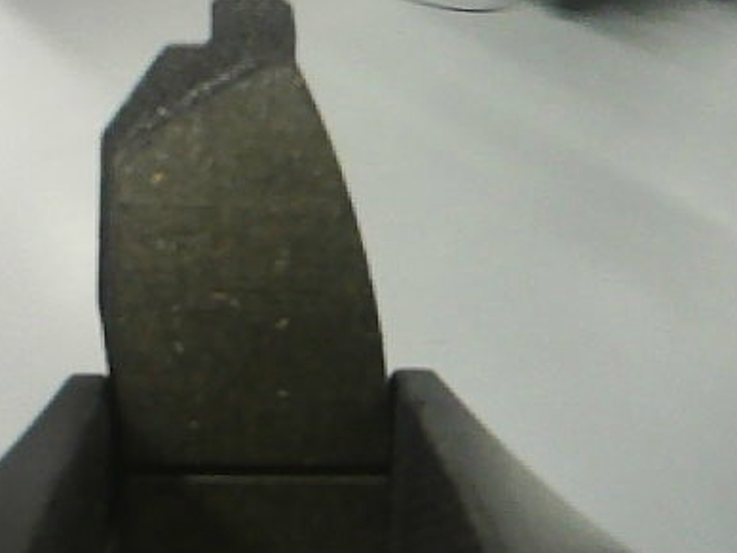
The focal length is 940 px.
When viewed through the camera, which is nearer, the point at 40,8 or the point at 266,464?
the point at 266,464

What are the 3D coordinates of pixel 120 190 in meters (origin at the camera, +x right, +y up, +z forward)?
(-0.031, 0.011, 0.115)

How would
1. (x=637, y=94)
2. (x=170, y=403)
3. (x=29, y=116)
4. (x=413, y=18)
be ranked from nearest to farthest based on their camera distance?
(x=170, y=403) < (x=29, y=116) < (x=637, y=94) < (x=413, y=18)

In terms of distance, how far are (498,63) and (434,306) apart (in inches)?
31.87

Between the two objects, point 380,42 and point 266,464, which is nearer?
point 266,464

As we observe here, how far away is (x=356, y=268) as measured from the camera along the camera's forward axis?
4.71 inches

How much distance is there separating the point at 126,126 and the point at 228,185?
0.016 meters

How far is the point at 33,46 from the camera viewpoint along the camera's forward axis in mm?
2078

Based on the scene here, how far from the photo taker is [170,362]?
0.372ft

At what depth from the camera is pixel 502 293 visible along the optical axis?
1639mm

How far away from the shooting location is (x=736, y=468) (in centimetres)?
142.7

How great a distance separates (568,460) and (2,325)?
888mm

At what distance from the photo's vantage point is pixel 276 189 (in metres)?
0.119

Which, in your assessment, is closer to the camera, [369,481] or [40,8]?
[369,481]

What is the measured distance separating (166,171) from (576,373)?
1.459 meters

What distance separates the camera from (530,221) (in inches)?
70.06

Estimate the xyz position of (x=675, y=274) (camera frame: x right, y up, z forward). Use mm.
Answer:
(524, 7, 1711)

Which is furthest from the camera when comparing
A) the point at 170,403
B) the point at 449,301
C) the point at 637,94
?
the point at 637,94

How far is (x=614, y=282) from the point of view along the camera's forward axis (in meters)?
1.682

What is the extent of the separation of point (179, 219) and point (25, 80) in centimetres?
203.6

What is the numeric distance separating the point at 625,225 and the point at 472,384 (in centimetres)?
51.1

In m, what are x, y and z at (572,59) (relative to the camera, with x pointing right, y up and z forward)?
(0.468, 0.502, 2.212)

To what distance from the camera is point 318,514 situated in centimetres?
12.1
